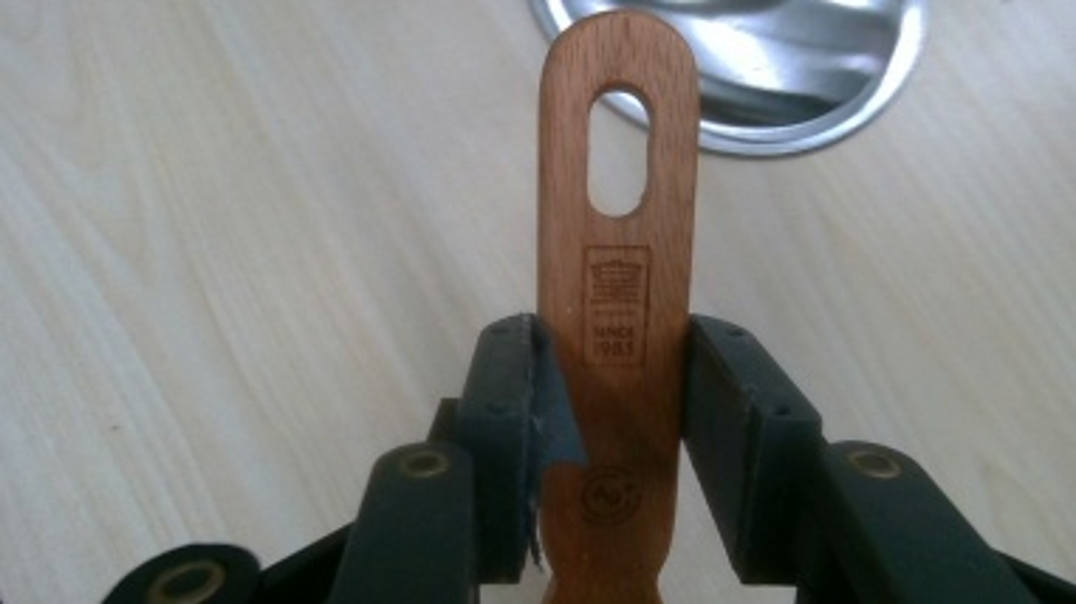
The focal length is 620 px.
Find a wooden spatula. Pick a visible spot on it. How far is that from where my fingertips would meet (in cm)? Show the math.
Where the fingertips would meet: pixel (600, 357), depth ≈ 11.2 cm
Wooden spatula: pixel (614, 261), depth ≈ 9.2 cm
Ahead = object depth − fingertip depth = 9.2 − 11.2 = -2.0 cm
Right of the fingertips ≈ 0.0 cm
Down from the fingertips ≈ -1.6 cm
Distance = √(ahead² + right² + down²) = √((-2.0)² + 0.0² + (-1.6)²) = 2.6 cm
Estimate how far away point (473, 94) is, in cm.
19.4
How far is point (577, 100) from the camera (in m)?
0.089
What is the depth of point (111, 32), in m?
0.183
